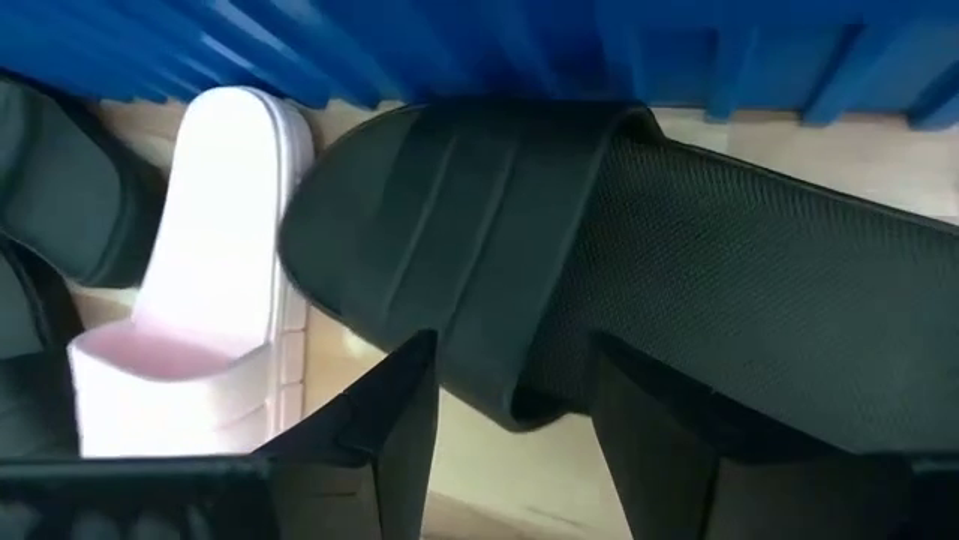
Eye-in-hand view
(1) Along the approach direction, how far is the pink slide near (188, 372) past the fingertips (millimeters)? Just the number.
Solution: 78
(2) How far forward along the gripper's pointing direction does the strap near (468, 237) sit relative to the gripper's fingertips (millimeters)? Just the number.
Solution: 51
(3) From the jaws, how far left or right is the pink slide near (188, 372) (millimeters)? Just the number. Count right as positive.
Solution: -132
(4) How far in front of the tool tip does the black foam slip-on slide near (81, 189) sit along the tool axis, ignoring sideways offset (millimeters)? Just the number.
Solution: 186
